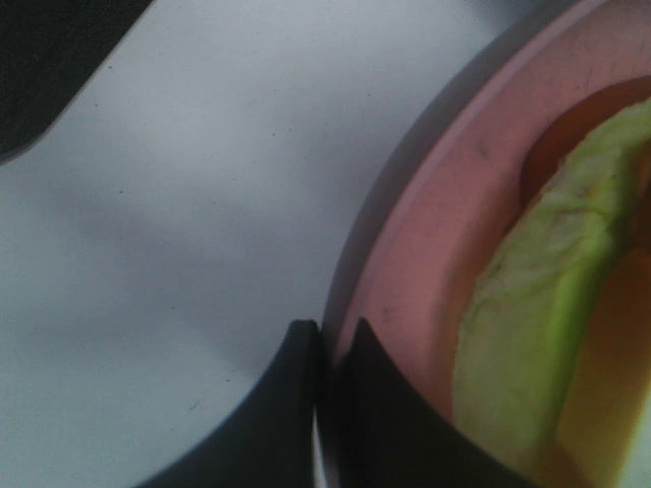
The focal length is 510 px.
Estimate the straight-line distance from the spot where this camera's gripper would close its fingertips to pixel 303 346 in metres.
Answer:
0.022

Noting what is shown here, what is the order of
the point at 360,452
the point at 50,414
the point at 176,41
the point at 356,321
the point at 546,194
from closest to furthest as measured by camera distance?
1. the point at 360,452
2. the point at 356,321
3. the point at 546,194
4. the point at 176,41
5. the point at 50,414

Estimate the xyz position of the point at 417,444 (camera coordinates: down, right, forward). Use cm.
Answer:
(3.0, 1.2, 6.9)

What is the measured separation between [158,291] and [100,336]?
0.034 meters

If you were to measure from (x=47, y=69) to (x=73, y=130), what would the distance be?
25mm

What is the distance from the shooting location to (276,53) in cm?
22.1

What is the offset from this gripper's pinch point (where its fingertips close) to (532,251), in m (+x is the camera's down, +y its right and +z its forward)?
(-0.025, 0.049, 0.000)

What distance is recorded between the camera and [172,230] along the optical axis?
23.7cm

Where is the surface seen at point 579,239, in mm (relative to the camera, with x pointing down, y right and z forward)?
(3, 58, 116)

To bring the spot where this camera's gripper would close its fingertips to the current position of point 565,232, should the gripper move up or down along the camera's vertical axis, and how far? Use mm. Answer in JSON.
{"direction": "up", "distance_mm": 29}

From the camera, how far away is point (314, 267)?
0.269 m

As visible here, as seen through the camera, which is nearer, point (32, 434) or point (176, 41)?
point (176, 41)

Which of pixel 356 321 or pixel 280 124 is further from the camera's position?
pixel 280 124

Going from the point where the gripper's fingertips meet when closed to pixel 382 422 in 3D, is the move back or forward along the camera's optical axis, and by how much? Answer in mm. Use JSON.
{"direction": "back", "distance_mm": 45}

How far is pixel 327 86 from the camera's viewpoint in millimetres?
233

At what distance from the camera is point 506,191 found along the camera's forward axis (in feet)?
0.399

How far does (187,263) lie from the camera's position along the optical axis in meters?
0.246

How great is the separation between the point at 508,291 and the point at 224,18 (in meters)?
0.158

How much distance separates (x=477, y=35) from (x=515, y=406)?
187mm

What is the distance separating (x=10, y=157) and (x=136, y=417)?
5.76 inches

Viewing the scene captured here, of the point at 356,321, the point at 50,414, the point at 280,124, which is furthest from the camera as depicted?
the point at 50,414

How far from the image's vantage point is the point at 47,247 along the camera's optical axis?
22.2 centimetres

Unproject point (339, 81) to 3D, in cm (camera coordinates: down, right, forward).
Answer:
(-6.6, 0.6, 23.4)

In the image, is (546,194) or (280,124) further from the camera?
(280,124)

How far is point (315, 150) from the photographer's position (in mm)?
244

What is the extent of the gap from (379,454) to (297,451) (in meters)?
0.011

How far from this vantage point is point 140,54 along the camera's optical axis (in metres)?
0.206
